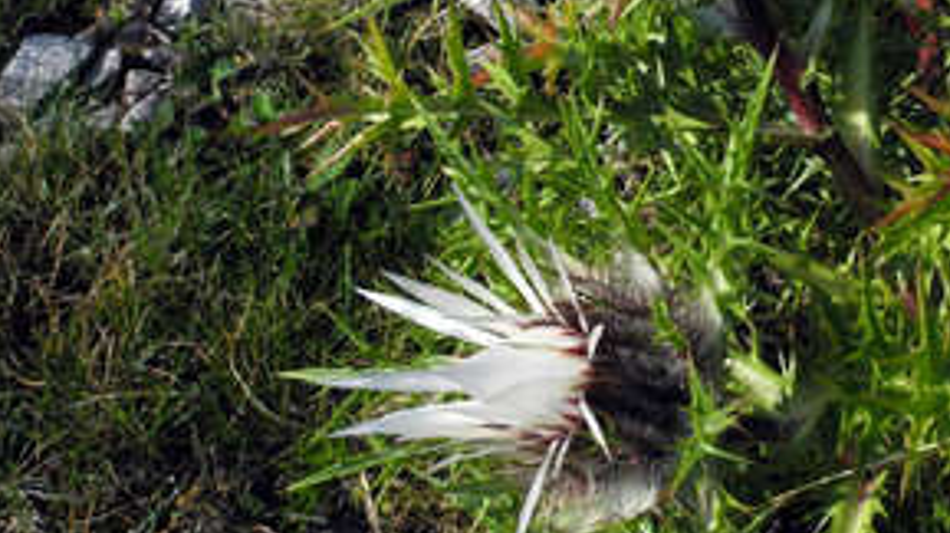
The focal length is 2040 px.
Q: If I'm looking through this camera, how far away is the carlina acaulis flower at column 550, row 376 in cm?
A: That's 38.6 centimetres.
